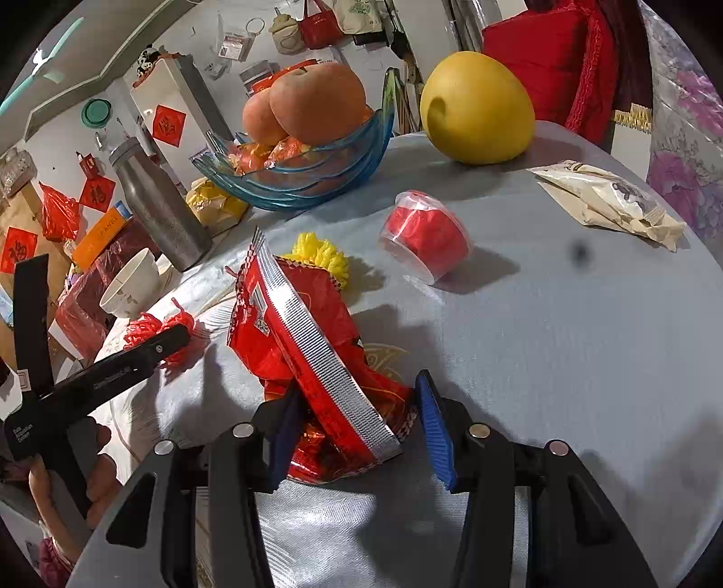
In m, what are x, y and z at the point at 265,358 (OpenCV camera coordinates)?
(-0.039, 0.020, 0.106)

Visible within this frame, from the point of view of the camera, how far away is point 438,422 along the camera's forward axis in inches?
3.31

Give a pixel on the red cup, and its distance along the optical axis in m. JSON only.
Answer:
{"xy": [424, 234], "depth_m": 0.138}

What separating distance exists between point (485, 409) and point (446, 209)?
100 mm

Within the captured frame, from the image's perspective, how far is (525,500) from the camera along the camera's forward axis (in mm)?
76

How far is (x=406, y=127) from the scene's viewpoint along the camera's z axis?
5.766ft

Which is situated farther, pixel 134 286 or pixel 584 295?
pixel 134 286

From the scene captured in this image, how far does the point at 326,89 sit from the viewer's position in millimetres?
161

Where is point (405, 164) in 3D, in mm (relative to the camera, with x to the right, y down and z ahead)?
(51, -173, 302)

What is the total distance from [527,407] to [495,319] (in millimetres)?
51

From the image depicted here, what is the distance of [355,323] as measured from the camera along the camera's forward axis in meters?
0.166

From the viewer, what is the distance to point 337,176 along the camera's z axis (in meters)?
0.252

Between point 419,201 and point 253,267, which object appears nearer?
point 253,267

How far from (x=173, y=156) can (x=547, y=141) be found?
263.7 cm

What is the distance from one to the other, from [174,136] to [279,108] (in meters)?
2.401

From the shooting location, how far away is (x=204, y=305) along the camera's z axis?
0.242 m

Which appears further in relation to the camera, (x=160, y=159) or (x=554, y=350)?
(x=160, y=159)

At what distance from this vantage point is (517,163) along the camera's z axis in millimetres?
238
